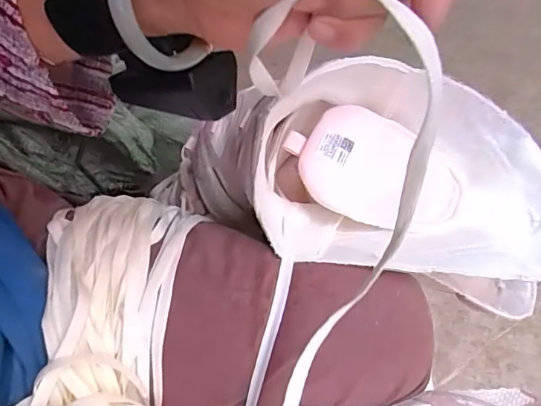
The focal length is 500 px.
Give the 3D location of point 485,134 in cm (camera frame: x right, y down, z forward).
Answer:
(15.6, -4.9, 36.2)

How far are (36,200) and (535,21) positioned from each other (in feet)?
2.90

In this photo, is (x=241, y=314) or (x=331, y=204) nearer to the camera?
(x=241, y=314)

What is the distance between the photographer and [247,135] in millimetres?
363

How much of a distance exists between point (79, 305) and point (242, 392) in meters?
0.12

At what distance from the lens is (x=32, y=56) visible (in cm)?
23.6

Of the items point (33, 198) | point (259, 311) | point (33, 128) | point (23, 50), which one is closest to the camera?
point (23, 50)

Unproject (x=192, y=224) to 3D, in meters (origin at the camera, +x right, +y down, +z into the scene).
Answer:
(-0.056, 0.015, 0.355)

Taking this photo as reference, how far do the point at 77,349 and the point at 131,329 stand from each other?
0.03 m

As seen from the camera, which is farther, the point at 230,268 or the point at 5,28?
the point at 230,268

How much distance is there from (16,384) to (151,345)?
0.08m

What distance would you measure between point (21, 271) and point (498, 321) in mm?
630

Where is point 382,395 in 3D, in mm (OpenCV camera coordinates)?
(70, 121, 312)

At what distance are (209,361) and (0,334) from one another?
0.13 meters

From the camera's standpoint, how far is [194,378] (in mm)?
316

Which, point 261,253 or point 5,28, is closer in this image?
point 5,28

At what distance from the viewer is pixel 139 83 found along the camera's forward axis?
253 millimetres

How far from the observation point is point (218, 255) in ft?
1.07

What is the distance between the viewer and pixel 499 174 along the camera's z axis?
36.6cm

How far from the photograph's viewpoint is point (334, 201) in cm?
36.0

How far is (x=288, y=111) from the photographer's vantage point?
372mm

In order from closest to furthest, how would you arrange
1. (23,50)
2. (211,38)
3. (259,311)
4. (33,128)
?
(211,38) < (23,50) < (259,311) < (33,128)

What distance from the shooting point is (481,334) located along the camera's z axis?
703 millimetres
